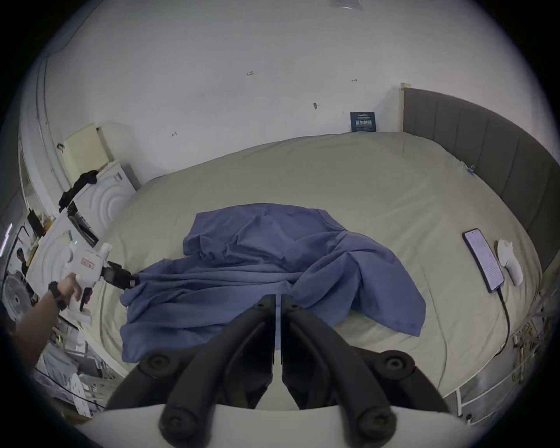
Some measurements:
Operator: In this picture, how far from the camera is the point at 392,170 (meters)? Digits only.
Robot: 0.445
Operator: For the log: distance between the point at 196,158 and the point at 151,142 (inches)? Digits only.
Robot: 17.2
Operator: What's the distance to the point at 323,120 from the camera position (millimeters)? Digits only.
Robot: 880
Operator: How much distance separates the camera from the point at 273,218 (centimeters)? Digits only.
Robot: 36.5
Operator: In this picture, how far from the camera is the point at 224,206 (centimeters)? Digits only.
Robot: 48.7
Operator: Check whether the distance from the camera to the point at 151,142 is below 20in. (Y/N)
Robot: N
